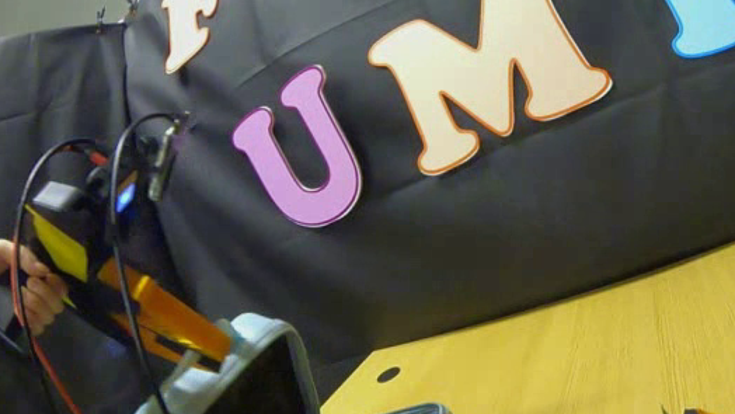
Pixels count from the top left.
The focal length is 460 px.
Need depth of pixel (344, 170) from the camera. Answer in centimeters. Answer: That's 86.4 cm.
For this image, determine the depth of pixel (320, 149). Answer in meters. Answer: 0.886 m or so.
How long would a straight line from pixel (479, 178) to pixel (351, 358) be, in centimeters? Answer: Around 57.6 cm, point to point.
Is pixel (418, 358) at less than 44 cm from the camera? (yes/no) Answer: no
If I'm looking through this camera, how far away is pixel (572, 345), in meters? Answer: Roughly 0.580 m from the viewpoint.
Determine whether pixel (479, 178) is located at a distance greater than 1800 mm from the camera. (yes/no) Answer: no
